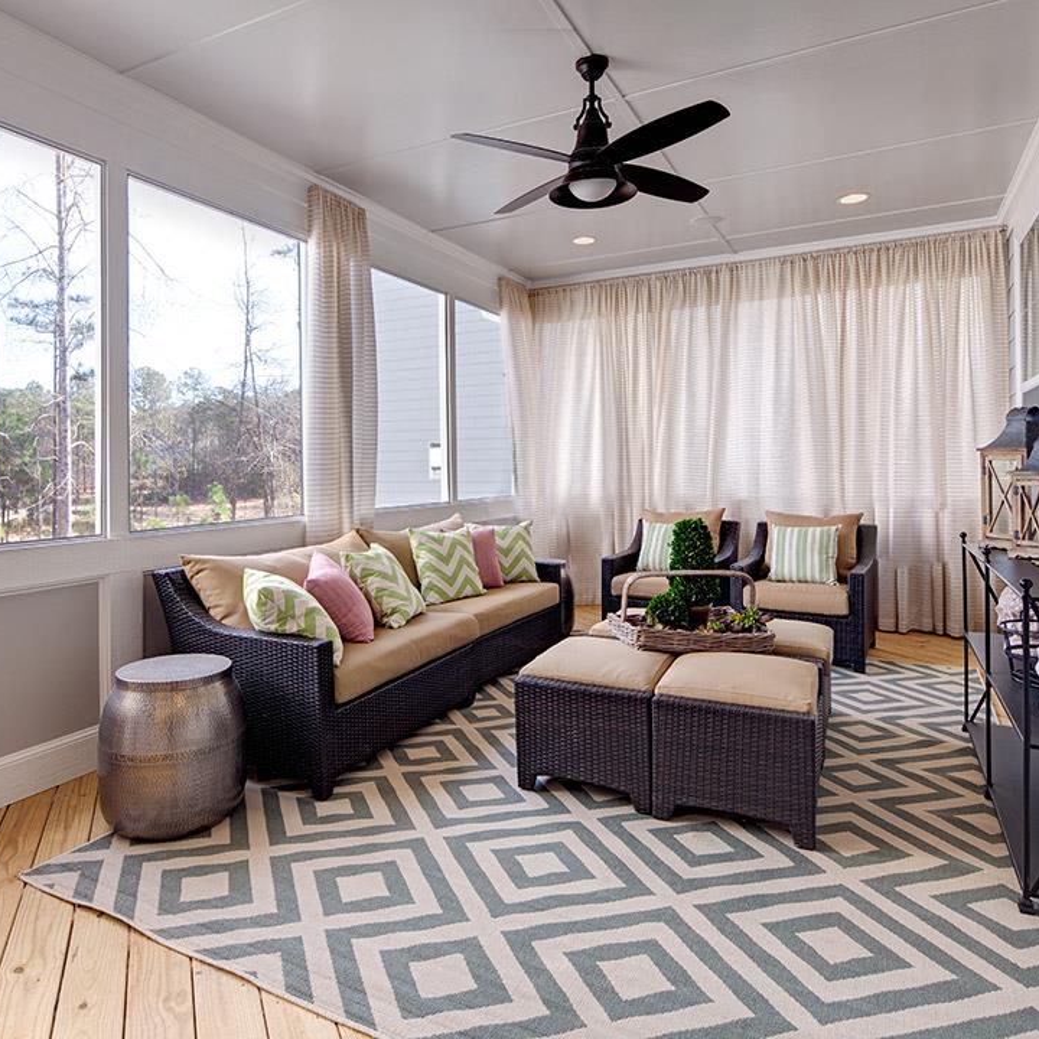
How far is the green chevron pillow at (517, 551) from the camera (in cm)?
472.3
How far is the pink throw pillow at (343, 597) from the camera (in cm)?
316.4
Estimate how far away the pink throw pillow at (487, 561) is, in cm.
453.5
